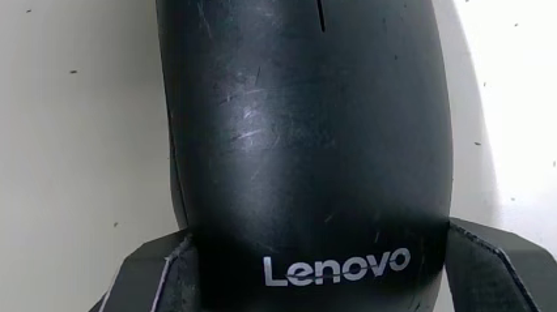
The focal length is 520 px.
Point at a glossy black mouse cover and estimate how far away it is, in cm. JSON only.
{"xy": [305, 84], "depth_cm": 8.8}
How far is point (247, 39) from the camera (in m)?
0.09
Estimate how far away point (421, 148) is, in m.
0.09
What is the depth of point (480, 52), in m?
0.13
